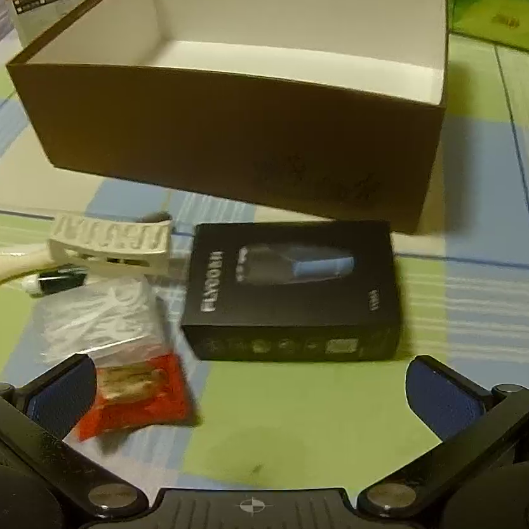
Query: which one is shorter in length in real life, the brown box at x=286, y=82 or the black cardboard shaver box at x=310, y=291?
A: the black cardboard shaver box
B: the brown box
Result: A: the black cardboard shaver box
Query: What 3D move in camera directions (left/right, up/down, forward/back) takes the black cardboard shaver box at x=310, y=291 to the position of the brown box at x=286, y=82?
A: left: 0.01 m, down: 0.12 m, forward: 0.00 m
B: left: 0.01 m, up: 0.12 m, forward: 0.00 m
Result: B: left: 0.01 m, up: 0.12 m, forward: 0.00 m
